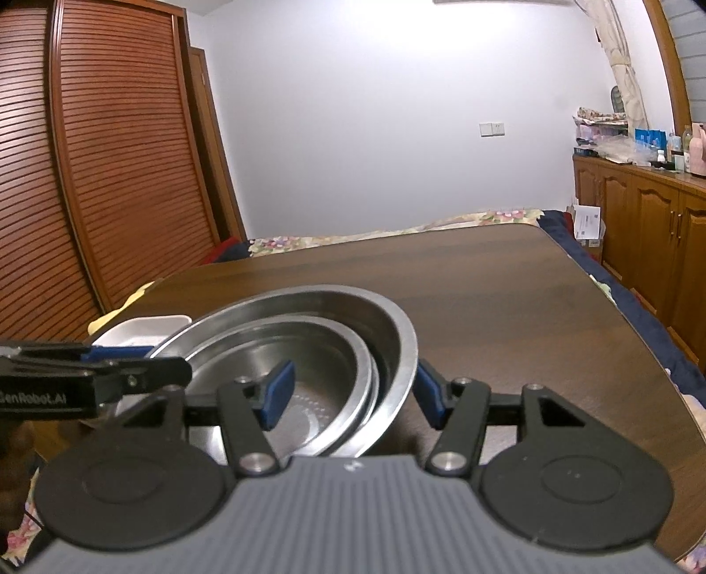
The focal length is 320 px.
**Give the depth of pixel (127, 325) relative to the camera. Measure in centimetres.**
30.7 cm

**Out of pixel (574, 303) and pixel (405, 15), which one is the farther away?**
pixel (405, 15)

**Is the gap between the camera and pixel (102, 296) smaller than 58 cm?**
no

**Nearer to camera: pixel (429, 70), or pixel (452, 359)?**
pixel (452, 359)

